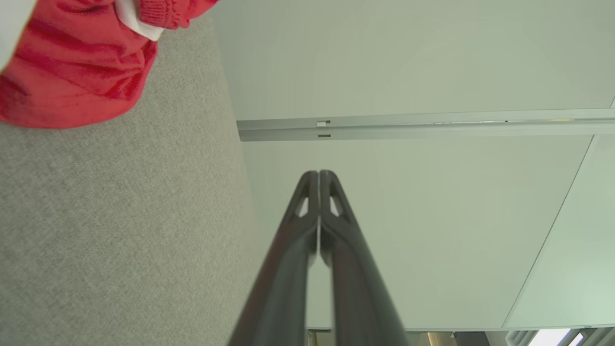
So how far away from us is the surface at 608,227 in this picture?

881 millimeters

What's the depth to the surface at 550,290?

1076 millimeters

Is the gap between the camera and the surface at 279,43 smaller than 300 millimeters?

no

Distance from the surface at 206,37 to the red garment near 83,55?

202 millimeters

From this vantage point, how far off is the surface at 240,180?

417 millimeters

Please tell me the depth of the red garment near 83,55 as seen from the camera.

136 millimeters

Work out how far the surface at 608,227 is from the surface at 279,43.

1152 millimeters

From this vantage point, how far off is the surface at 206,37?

315 millimeters

